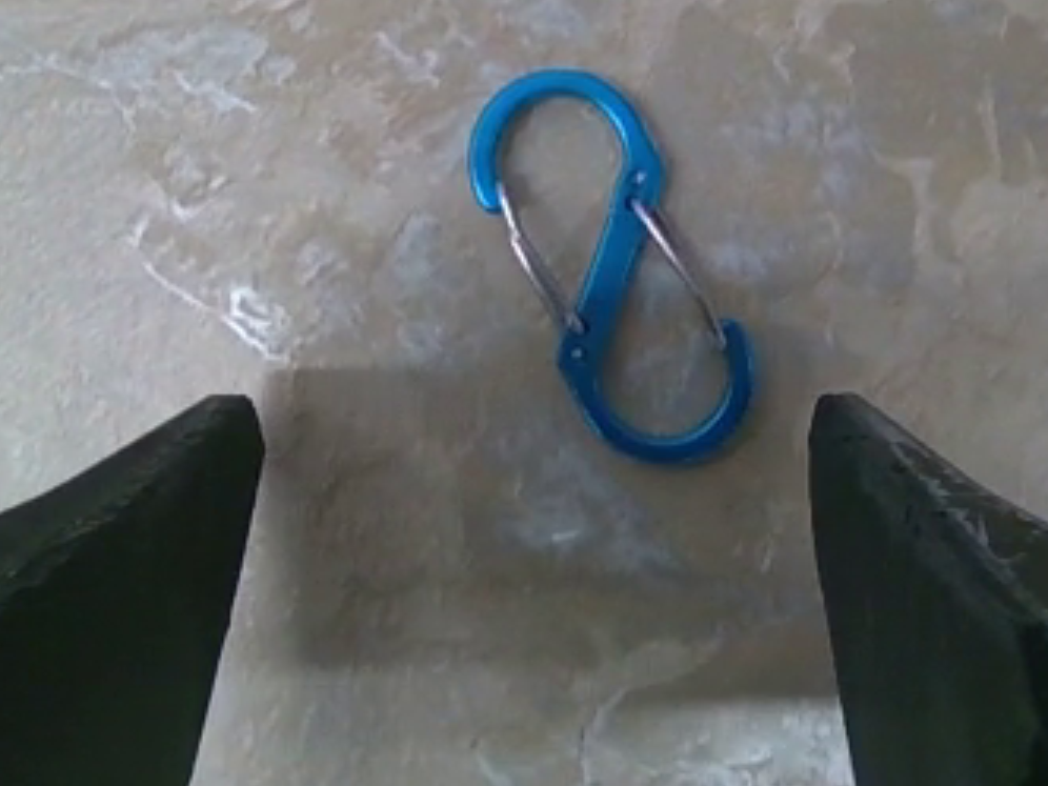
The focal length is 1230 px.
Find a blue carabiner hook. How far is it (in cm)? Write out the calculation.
Location: (636, 222)
Endpoints: (521, 81), (705, 455)
Size in pixels = √((705 − 521)² + (455 − 81)²) = 417 px
Actual size ≈ 5.3 cm
Depth = focal length × actual size ÷ size in pixels = 1230 × 5.3 ÷ 417 = 15.6 cm
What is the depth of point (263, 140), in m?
0.158
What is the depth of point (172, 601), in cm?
11.5
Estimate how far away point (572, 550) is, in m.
0.157
